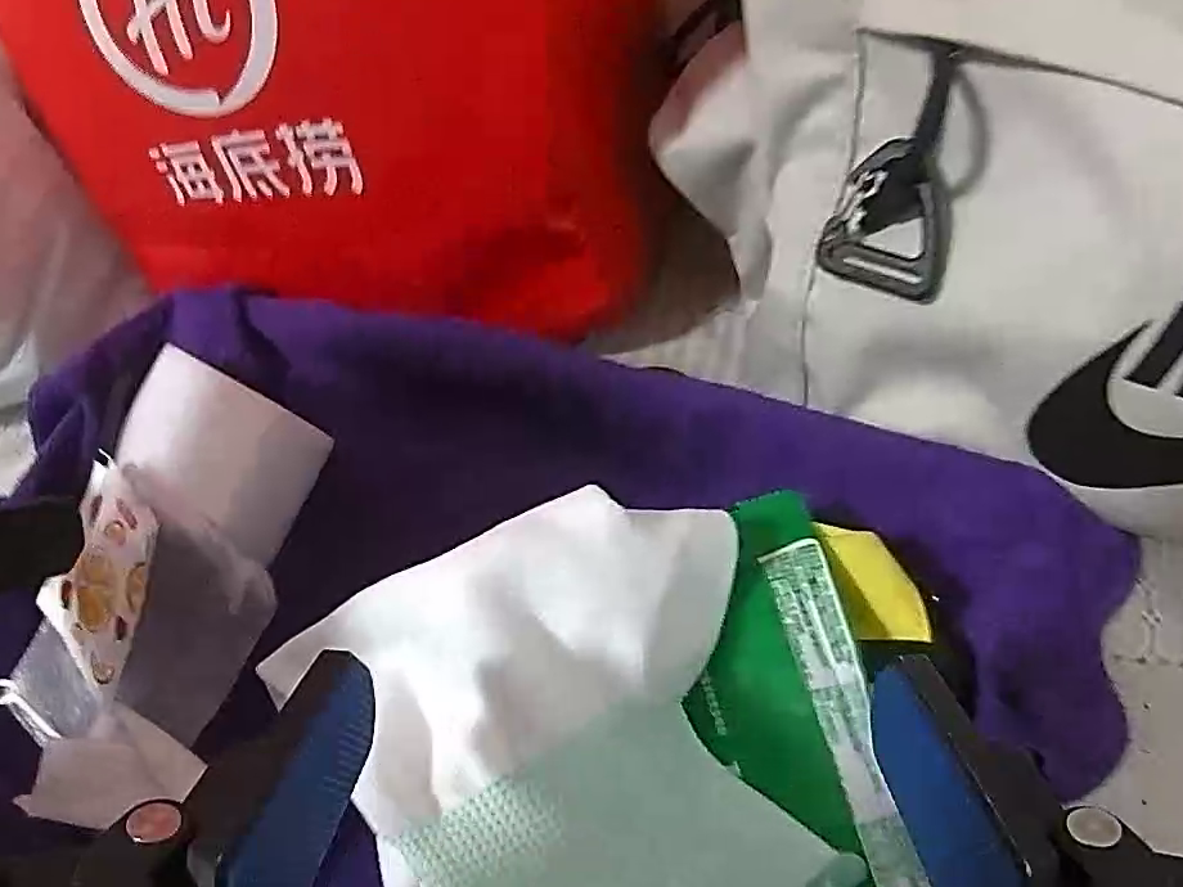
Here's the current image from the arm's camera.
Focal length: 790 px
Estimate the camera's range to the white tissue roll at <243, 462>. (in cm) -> 21.4 cm
